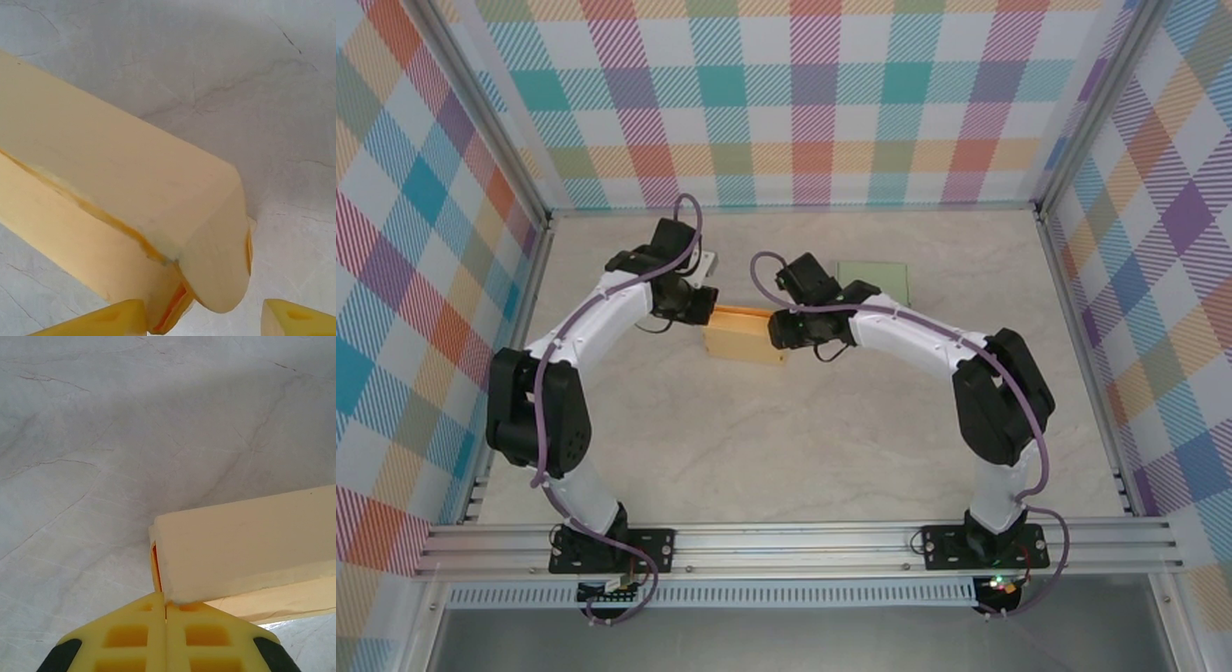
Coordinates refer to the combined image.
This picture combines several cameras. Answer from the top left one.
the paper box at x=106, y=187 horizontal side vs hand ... left
